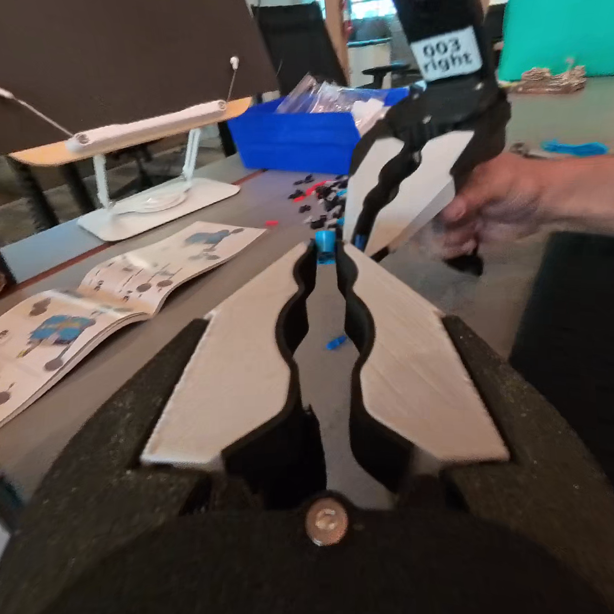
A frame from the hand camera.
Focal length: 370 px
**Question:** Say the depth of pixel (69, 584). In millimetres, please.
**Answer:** Around 54 mm.

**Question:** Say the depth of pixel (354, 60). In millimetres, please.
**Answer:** Around 4624 mm.

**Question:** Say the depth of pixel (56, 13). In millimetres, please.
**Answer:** Around 427 mm.

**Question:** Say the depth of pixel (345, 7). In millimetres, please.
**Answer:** Around 3813 mm.

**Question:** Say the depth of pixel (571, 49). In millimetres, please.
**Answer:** Around 1032 mm.

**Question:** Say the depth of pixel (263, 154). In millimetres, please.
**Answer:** Around 694 mm.

